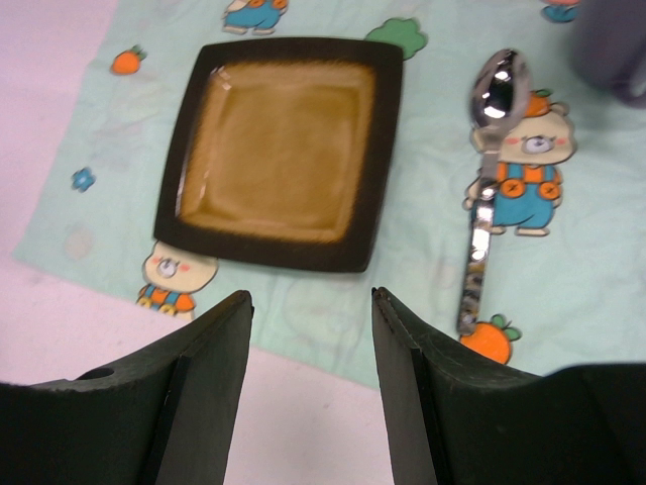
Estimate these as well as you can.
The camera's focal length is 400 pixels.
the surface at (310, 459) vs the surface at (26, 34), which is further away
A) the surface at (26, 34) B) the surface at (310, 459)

A

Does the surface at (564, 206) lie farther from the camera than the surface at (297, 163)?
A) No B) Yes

A

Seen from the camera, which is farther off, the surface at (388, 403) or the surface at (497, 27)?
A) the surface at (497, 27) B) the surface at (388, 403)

A

